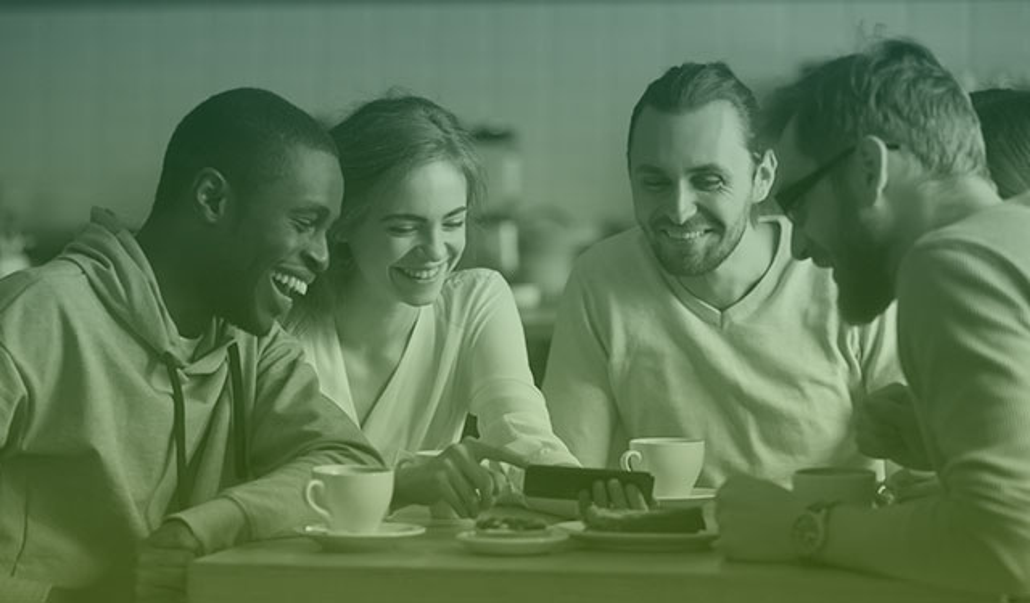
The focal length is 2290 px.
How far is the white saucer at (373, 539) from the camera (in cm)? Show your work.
Edge pixels: (303, 535), (426, 530)
Real size ≈ 12.9 cm
Apparent size = √((426 − 303)² + (535 − 530)²) = 123 px
Distance = focal length × real size ÷ apparent size = 2290 × 12.9 ÷ 123 = 240.2 cm
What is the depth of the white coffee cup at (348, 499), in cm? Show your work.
Edge pixels: (303, 496), (392, 496)
Real size ≈ 9.5 cm
Apparent size = 392 − 303 = 89 px
Distance = focal length × real size ÷ apparent size = 2290 × 9.5 ÷ 89 = 244.4 cm
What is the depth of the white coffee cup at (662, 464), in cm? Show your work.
Edge pixels: (619, 465), (703, 465)
Real size ≈ 9.9 cm
Apparent size = 703 − 619 = 84 px
Distance = focal length × real size ÷ apparent size = 2290 × 9.9 ÷ 84 = 269.9 cm
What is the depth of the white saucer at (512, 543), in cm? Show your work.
Edge pixels: (456, 540), (569, 539)
Real size ≈ 11.7 cm
Apparent size = √((569 − 456)² + (540 − 539)²) = 113 px
Distance = focal length × real size ÷ apparent size = 2290 × 11.7 ÷ 113 = 237.1 cm
